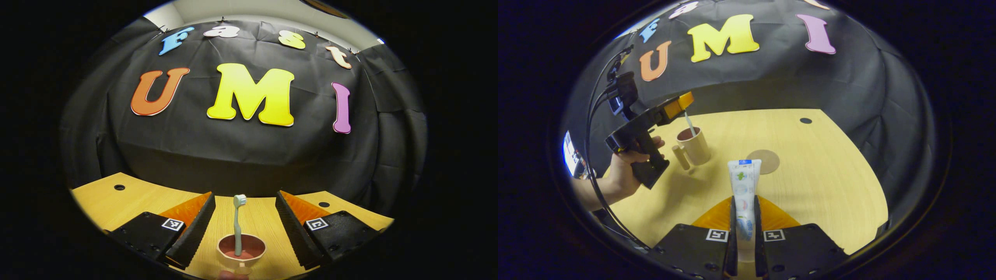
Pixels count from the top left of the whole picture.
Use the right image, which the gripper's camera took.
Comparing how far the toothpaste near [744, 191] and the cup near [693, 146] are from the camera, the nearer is the toothpaste.
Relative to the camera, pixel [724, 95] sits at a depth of 0.552 meters.
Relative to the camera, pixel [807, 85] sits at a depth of 0.474 meters.
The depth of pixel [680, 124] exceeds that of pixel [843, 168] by 0.307 meters.
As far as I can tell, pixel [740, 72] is 0.474 meters from the camera.
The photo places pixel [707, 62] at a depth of 0.446 meters.
